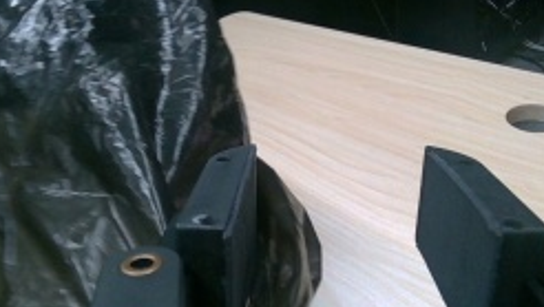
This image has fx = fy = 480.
**Find the distance between the spot at column 321, row 239 and the camera.**
Approx. 35.5 cm.

**Which one is closer up, the spot at column 405, row 173 or the spot at column 434, row 76?**
The spot at column 405, row 173.

**Of the spot at column 228, row 303 and the spot at column 399, row 18, which has the smaller depth?**
The spot at column 228, row 303.

